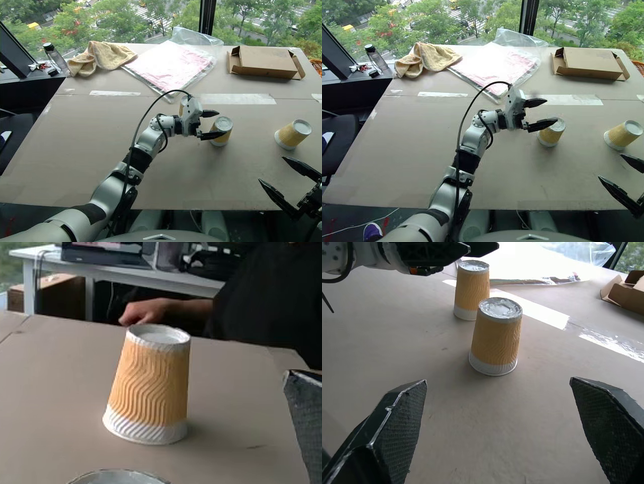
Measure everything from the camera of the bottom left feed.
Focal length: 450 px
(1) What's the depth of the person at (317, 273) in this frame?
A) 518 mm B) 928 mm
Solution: B
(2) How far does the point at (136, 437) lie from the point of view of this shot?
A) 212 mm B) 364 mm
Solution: B
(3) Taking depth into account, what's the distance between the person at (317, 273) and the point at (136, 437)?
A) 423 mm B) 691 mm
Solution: B
